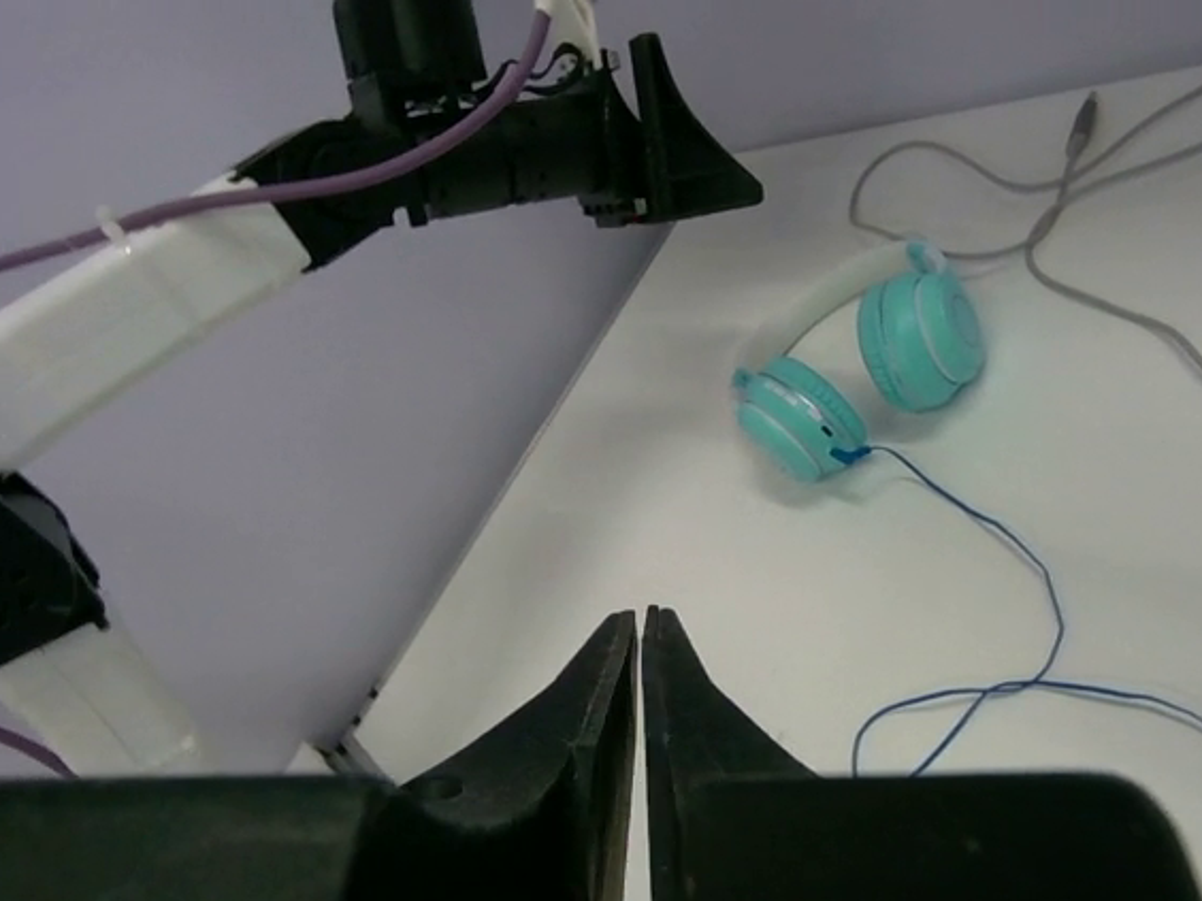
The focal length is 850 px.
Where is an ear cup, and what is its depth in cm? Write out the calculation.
Location: (919, 335)
Endpoints: (897, 277), (944, 403)
Apparent span = √((944 - 897)² + (403 - 277)²) = 134 px
True span ≈ 8.0 cm
Depth = focal length × true span / apparent span = 850 × 8.0 / 134 = 50.7 cm
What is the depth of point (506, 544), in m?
0.773
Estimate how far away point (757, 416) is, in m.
0.529
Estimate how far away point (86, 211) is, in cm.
64.4
